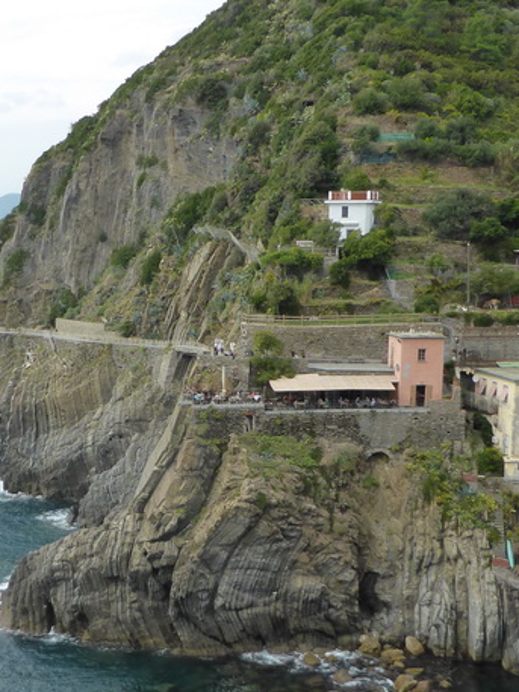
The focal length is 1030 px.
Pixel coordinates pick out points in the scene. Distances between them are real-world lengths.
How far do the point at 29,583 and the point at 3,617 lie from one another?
8.91 feet

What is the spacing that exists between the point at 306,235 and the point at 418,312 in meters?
11.6

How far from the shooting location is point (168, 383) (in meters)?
74.2

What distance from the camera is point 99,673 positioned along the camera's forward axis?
49.1m

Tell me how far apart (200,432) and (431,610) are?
1555 cm

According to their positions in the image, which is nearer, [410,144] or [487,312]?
[487,312]

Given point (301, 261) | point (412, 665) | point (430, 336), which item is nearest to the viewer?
point (412, 665)

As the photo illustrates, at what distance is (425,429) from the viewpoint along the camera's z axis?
190 ft

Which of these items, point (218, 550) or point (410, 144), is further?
point (410, 144)

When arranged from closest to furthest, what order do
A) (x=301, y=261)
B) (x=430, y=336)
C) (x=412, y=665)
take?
(x=412, y=665), (x=430, y=336), (x=301, y=261)

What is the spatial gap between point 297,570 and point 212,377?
1577cm

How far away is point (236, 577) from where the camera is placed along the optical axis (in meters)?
51.9

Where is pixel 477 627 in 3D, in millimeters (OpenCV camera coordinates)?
(10747, 13901, 50436)

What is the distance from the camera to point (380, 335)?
64.3 metres

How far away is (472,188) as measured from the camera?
77952 millimetres

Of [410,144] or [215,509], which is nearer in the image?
[215,509]

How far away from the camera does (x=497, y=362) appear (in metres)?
63.8

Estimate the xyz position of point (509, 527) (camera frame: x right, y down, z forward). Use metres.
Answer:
(12.66, 9.29, 52.71)

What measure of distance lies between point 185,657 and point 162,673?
80.4 inches

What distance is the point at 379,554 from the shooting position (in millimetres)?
54123

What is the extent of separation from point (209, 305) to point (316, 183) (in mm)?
12279

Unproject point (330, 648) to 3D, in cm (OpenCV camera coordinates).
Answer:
(366, 1544, 5150)

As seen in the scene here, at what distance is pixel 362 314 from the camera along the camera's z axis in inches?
2636
